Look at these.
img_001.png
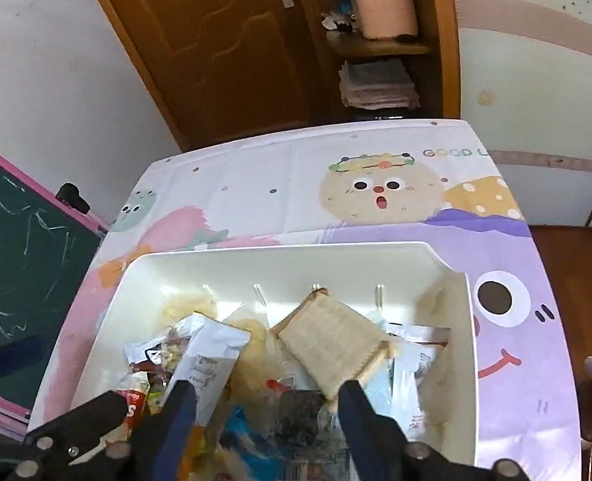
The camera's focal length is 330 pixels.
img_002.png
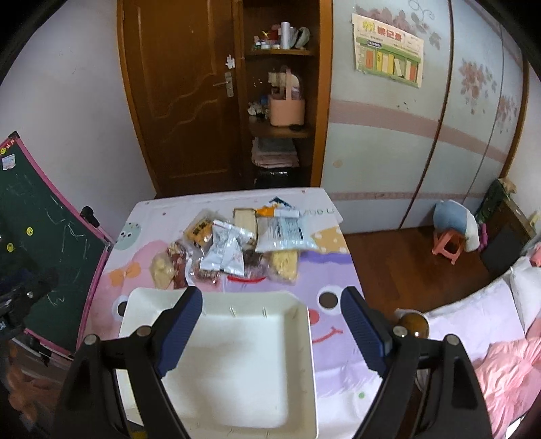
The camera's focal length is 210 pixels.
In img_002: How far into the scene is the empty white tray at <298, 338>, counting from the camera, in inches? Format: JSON {"answer_in": 12.5}
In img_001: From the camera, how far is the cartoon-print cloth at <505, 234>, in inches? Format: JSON {"answer_in": 13.0}
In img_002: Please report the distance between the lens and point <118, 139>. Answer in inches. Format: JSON {"answer_in": 40.7}
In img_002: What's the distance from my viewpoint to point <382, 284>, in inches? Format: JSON {"answer_in": 43.9}
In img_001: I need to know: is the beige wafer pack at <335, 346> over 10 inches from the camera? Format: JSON {"answer": false}
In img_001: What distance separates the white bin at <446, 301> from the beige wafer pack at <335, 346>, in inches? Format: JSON {"answer_in": 4.3}
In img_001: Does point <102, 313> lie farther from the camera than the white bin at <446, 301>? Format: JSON {"answer": true}
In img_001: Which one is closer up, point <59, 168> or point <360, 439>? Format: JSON {"answer": "point <360, 439>"}
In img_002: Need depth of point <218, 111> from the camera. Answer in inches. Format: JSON {"answer_in": 50.0}
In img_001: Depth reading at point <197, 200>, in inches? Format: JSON {"answer_in": 20.0}
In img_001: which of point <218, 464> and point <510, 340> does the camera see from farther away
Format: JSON {"answer": "point <510, 340>"}
